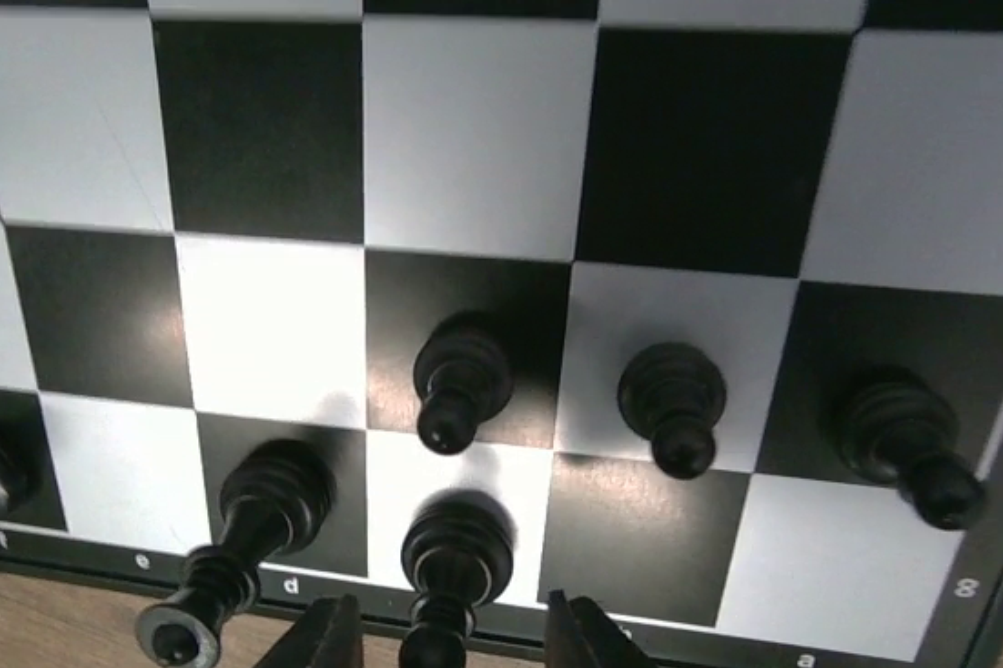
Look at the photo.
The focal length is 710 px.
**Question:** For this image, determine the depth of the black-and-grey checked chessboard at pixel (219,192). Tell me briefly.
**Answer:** About 10.9 cm from the camera.

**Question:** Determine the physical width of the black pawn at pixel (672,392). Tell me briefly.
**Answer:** Best guess: 1.5 cm.

